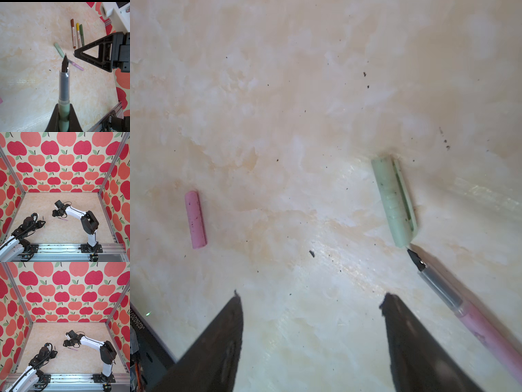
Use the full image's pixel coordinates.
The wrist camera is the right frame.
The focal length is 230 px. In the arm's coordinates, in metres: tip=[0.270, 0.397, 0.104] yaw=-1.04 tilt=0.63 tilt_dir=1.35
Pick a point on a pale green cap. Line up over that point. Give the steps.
Pale green cap: pixel (395, 202)
Where the gripper would land: (366, 242)
Gap right in the image ≈ 0.022 m
Gap up in the image ≈ 0.031 m
Image right, in the arm's axes = (cos(yaw), sin(yaw)) = (cos(-1.04), sin(-1.04)) = (0.506, -0.862)
Image up, in the arm's axes = (-sin(yaw), cos(yaw)) = (0.862, 0.506)
Move = gap right · image right + gap up · image up = 0.022 · (0.506, -0.862) + 0.031 · (0.862, 0.506) = (0.038, -0.003) m
New position = tip + move = (0.270, 0.397) + (0.038, -0.003) = (0.308, 0.394) m
Length of the move = √(0.038² + (-0.003)²) = 0.038 m
Already lined up (within 0.02 m)? 0.038 ≥ 0.02, so no
